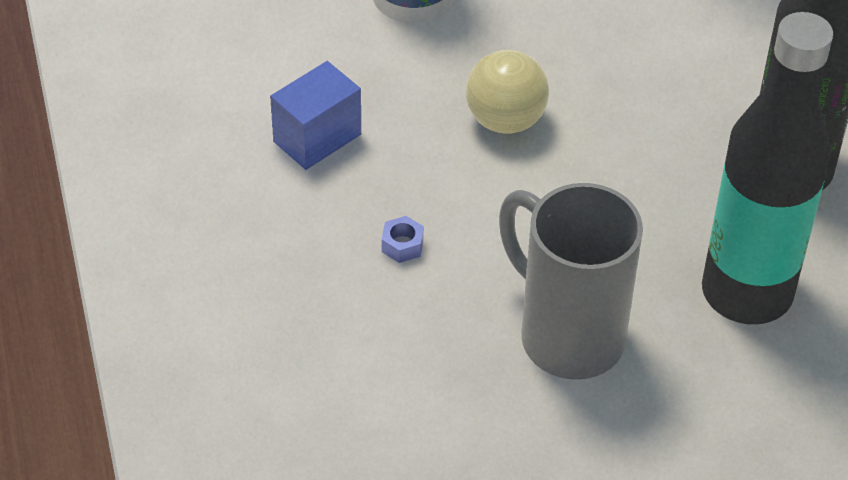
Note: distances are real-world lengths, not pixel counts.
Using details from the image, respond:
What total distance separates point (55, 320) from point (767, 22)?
116.4cm

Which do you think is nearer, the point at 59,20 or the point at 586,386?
the point at 586,386

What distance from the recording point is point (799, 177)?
1.152 meters

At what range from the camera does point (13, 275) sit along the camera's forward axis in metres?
2.383

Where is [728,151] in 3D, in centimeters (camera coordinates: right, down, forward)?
(18.1, -5.3, 117.7)

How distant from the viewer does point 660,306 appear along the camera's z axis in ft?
4.158

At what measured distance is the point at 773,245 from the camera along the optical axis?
119.7 centimetres

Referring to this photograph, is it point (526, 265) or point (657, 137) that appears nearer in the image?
point (526, 265)

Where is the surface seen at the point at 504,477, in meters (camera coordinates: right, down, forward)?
(0.048, 0.142, 1.184)

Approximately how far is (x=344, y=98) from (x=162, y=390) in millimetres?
237

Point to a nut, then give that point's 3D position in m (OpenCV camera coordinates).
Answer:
(405,230), at (-0.012, -0.006, 1.297)

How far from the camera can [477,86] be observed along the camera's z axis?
132.8 cm

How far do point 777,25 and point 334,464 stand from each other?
388 mm

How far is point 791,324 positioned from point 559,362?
6.19 inches

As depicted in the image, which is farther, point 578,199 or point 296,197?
point 296,197

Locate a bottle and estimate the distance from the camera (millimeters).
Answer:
(772, 182), 1155 millimeters

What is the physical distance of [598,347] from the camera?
120.8 cm

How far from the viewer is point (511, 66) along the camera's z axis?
1323 millimetres

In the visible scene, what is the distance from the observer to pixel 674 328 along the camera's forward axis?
49.46 inches
